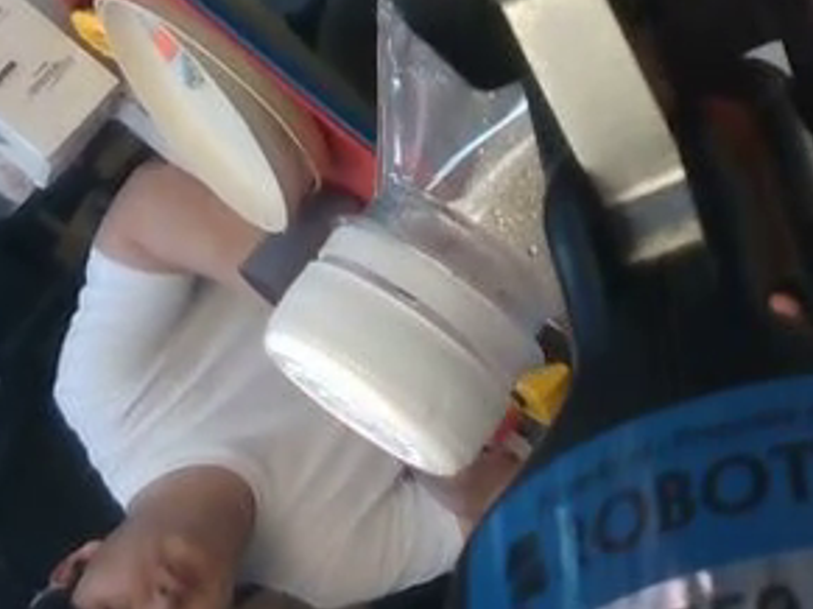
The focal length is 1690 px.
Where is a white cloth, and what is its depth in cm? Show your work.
Pixel: (166, 384)
Endpoints: (86, 283), (365, 600)
Apparent size = √((365 - 86)² + (600 - 283)²) = 422 px
Physical size ≈ 48.6 cm
Distance from the camera = focal length · physical size / apparent size = 1690 · 48.6 / 422 = 194.6 cm
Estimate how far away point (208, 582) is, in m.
1.827
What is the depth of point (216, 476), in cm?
191.9
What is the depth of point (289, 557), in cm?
194.5
